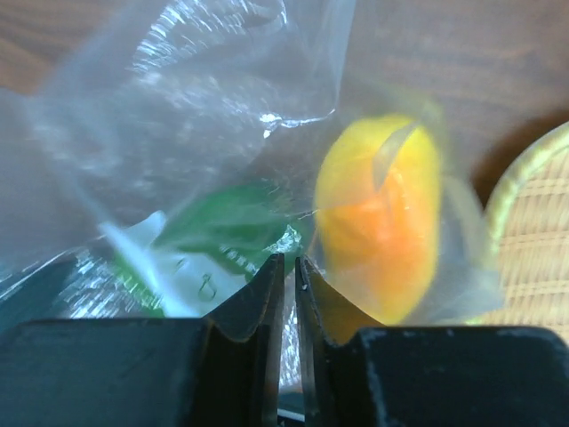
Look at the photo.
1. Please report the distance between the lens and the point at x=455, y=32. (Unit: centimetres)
17.2 centimeters.
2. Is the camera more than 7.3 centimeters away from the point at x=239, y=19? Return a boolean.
True
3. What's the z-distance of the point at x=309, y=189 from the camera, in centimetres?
18.4 centimeters.
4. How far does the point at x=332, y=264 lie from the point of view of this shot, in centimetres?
17.4 centimeters.
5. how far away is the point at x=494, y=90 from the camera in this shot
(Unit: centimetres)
18.0 centimeters.
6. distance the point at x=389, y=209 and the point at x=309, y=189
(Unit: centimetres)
4.4 centimeters.
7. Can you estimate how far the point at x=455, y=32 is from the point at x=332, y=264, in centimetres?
13.1 centimeters.
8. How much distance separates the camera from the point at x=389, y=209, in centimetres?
16.0 centimeters.
